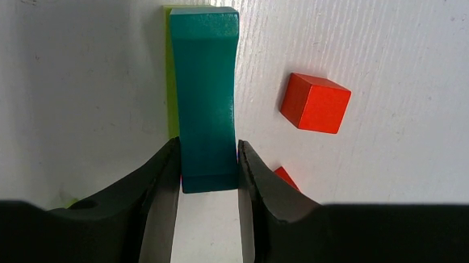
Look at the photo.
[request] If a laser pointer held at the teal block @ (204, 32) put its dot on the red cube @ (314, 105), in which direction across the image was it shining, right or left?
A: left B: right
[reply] B
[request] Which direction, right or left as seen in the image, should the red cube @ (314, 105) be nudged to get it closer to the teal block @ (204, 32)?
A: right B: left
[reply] B
